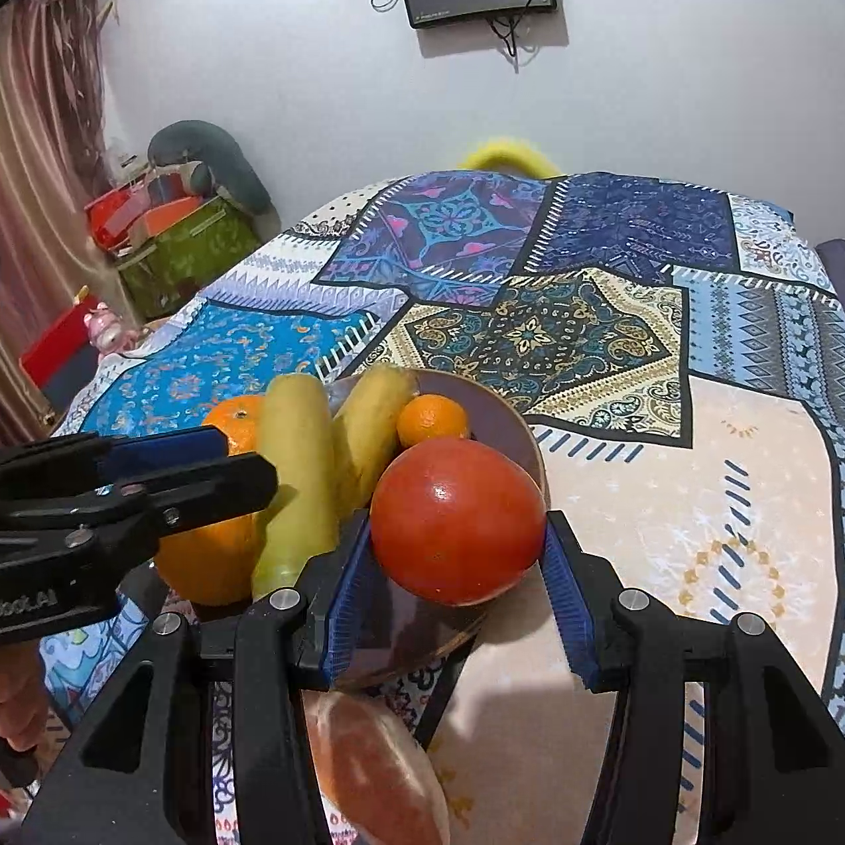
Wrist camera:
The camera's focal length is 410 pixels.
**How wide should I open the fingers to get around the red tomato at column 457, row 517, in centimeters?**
4.5 centimeters.

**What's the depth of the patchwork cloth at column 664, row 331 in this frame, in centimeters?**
26.5 centimeters.

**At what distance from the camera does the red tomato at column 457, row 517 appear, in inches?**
3.7 inches.

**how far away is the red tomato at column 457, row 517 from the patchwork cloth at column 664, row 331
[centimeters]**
24.4 centimeters.

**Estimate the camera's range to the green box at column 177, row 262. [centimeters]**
107.8 centimeters.

